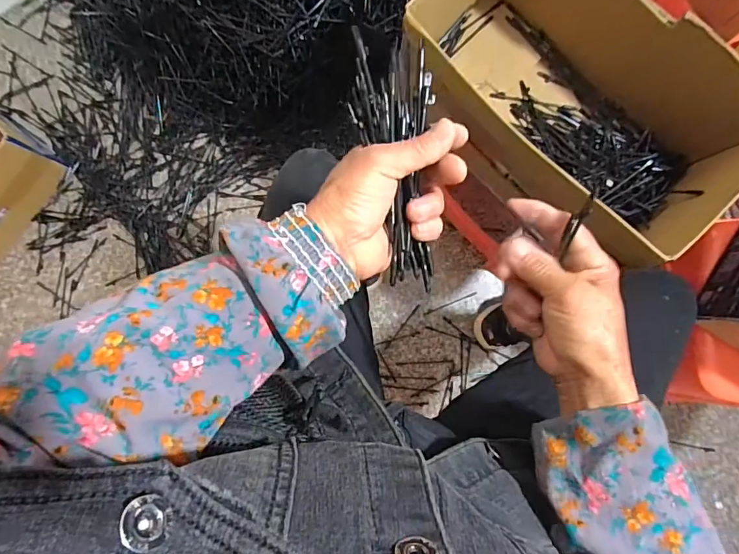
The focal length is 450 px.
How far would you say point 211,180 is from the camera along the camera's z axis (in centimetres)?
93.0

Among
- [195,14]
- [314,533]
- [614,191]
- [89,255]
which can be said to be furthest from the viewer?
[89,255]

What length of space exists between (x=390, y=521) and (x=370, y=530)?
1.0 centimetres

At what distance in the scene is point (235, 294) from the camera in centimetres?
24.9

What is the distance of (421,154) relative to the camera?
0.282 m

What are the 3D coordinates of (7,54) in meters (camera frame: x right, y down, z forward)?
(-0.765, -0.469, 0.962)

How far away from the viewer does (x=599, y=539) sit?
0.922ft

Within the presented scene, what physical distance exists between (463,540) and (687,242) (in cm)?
41.9

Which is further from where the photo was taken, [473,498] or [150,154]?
[150,154]

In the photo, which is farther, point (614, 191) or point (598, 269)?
point (614, 191)

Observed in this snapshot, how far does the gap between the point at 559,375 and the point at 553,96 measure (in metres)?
0.439

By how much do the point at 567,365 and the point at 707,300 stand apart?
0.397m

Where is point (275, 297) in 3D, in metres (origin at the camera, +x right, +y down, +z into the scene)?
(-0.052, 0.012, 0.248)

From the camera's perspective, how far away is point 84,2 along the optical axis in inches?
36.09

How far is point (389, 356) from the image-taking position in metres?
0.909

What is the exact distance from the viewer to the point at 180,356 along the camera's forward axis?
0.768ft

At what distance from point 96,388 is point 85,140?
0.921 m

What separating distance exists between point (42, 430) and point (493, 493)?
272 millimetres

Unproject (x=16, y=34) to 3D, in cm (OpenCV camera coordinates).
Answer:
(-74.7, -51.3, 96.5)

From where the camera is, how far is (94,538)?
0.127 meters

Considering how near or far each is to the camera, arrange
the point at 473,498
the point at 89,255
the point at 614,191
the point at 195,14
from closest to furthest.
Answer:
the point at 473,498 < the point at 614,191 < the point at 195,14 < the point at 89,255

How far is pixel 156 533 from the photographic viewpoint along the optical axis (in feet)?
0.455
